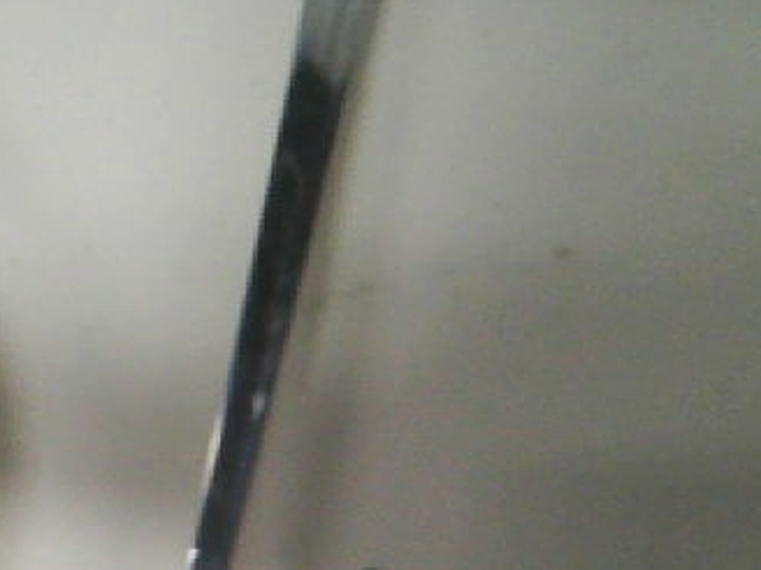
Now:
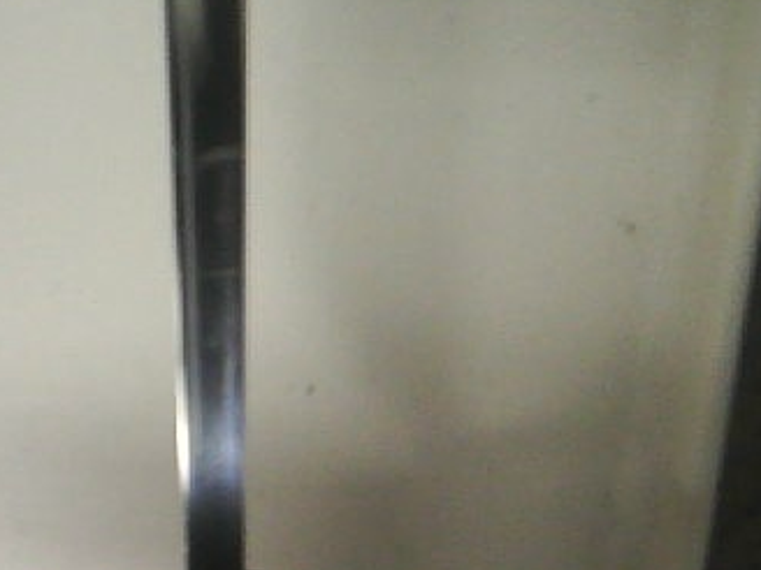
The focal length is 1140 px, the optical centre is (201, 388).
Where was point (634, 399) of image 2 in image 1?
out of view
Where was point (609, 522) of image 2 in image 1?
out of view
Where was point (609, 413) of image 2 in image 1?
out of view
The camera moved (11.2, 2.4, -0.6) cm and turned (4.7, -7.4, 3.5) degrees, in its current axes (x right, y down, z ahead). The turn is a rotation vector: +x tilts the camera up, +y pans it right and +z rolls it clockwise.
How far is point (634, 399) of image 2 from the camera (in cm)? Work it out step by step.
In image 1: out of view, so can't triangulate
Depth ≈ 14.0 cm
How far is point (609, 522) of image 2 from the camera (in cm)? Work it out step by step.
In image 1: out of view, so can't triangulate
Depth ≈ 14.3 cm
